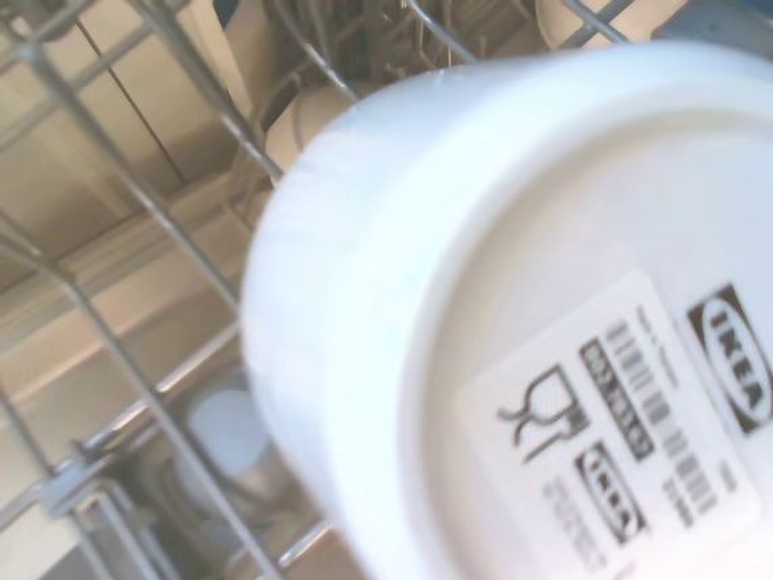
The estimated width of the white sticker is one inch.
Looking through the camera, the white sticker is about four inches away.
